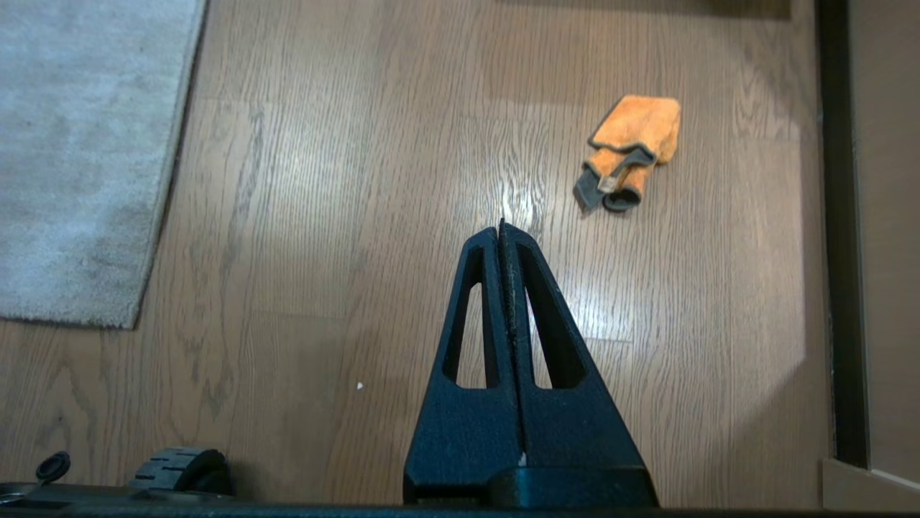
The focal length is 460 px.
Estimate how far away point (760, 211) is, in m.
0.617
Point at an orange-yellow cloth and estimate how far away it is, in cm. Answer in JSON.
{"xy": [640, 123], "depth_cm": 61.0}
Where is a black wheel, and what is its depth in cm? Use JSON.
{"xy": [183, 468], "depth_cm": 47.9}
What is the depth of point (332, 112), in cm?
64.9
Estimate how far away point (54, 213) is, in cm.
62.6
